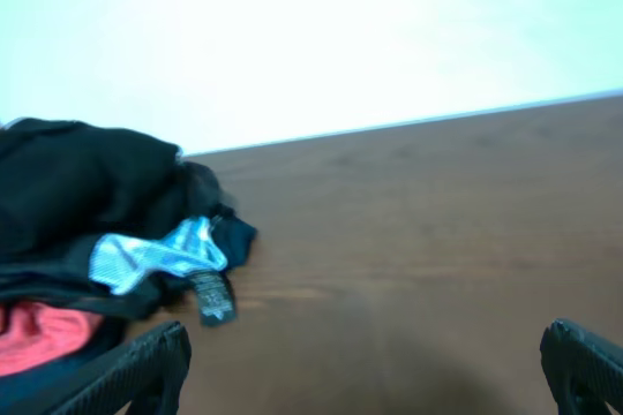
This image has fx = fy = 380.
the fabric @ (127, 257) L-R distance from jaws - 19 centimeters left
forward gap from the fingertips along the tool axis to the fabric @ (127, 257) - 18 centimeters
